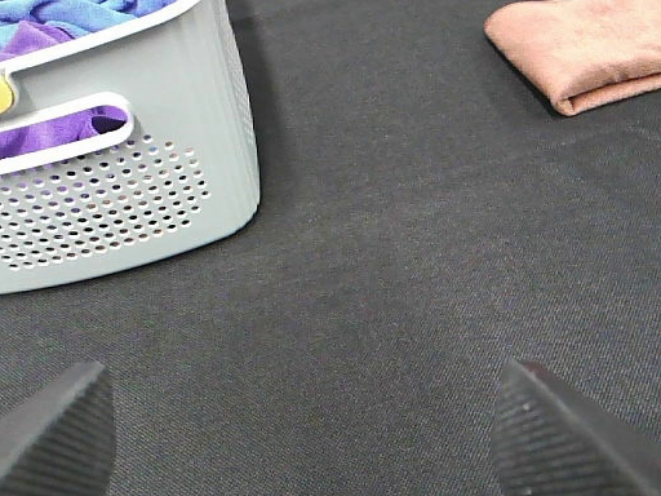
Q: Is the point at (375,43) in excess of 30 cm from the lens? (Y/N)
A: Y.
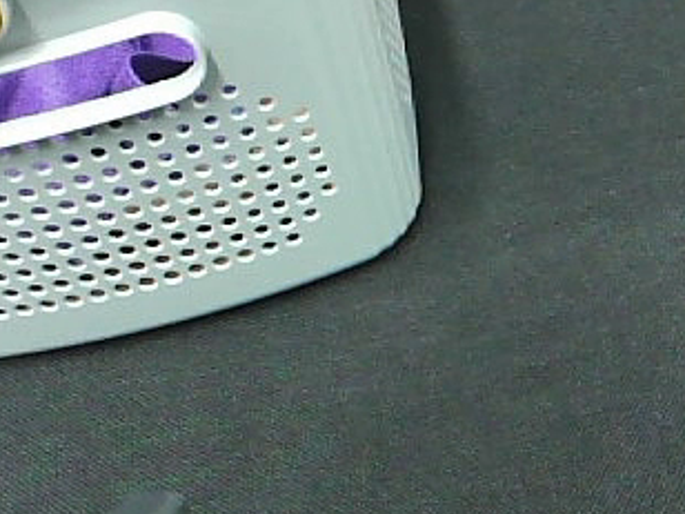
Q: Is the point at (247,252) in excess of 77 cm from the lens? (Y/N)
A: N.
